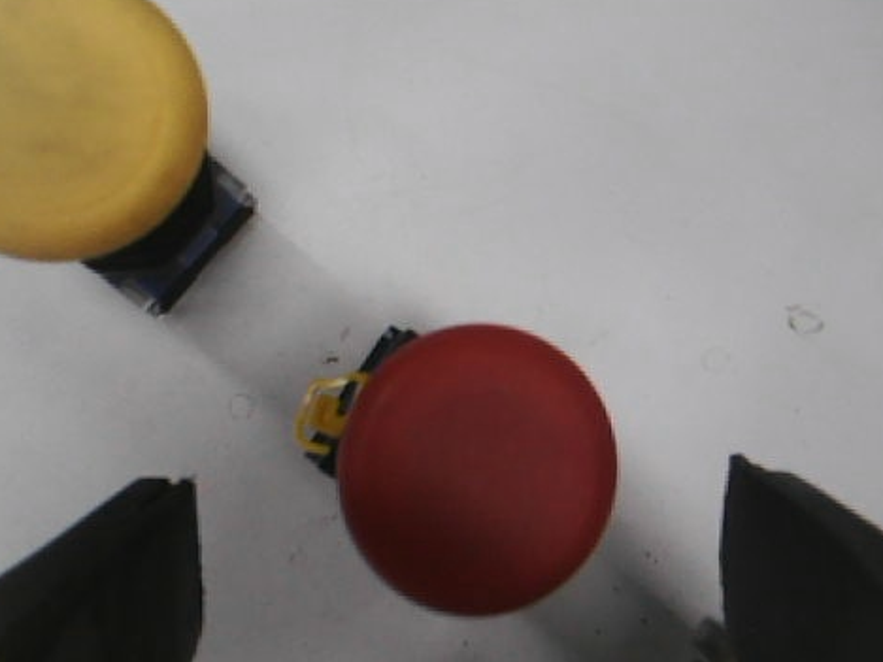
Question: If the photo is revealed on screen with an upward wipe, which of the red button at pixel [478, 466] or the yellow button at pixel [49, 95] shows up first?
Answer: the red button

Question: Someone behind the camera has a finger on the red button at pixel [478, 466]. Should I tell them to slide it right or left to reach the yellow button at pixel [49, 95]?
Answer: left

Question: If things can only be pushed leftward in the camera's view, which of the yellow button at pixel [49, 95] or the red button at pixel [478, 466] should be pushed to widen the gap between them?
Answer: the yellow button

